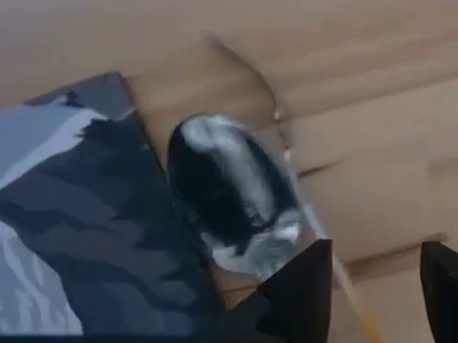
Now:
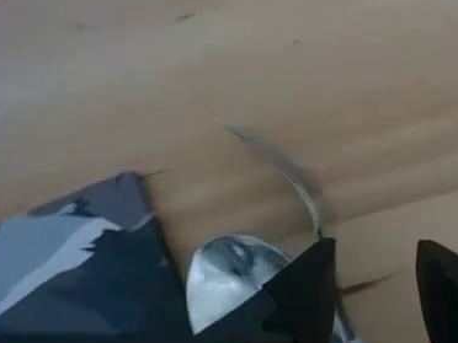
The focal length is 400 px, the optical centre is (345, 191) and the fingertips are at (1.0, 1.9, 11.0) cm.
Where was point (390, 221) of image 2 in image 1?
[338, 119]
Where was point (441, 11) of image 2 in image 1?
out of view
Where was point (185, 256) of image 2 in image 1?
[163, 140]
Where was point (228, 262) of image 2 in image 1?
[201, 137]
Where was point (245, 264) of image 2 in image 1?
[216, 139]
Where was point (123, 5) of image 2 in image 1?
out of view
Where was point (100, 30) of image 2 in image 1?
out of view
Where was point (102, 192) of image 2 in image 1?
[91, 87]
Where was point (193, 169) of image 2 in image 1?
[170, 72]
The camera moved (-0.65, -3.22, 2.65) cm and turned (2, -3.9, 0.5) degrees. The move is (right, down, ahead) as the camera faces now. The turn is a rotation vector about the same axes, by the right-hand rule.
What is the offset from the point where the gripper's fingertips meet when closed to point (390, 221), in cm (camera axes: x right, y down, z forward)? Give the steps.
Match in image 1: (338, 119)
Lens distortion: small
Without the rotation = (338, 119) rotated by (-2, 3.9, -0.5) degrees = (365, 133)
Disparity in y = 133 - 221 = -88 px
Pixels from centre = 133 - 191 = -58 px
Depth = (focal length * move down - pixels from centre * move ahead) / disparity = (400 * (-3.22) - (-58) * 2.65) / (-88) = (-1288 - (-153.7)) / (-88) = -1134.3 / (-88) = 12.9 cm
Right of the camera = (x - centre x) * depth / focal length = (390 - 345) * 12.9 / 400 = 1.5 cm
Down from the camera = (y - centre y) * depth / focal length = (221 - 191) * 12.9 / 400 = 1.0 cm
Offset = (right, down, depth) - fingertips = (1.5, 1.0, 12.9) - (1.0, 1.9, 11.0) = (0.5, -0.9, 1.9) cm
Between the fingers? no
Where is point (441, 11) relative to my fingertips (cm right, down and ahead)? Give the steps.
Match in image 1: out of view, so can't triangulate
Estimated depth: about 13.5 cm
Right of the camera = (x - centre x) * depth / focal length = (441 - 345) * 13.5 / 400 = 3.2 cm
Down from the camera = (y - centre y) * depth / focal length = (11 - 191) * 13.5 / 400 = -6.1 cm
Offset = (right, down, depth) - fingertips = (3.2, -6.1, 13.5) - (1.0, 1.9, 11.0) = (2.2, -8.0, 2.5) cm
Between the fingers? no
